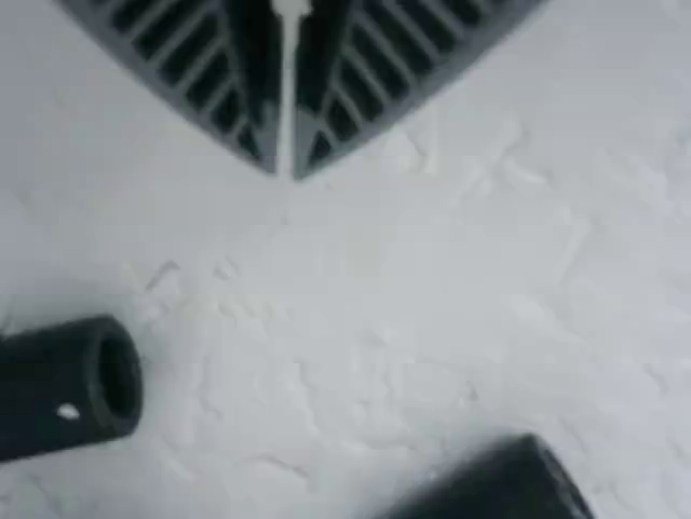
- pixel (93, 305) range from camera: 16 cm
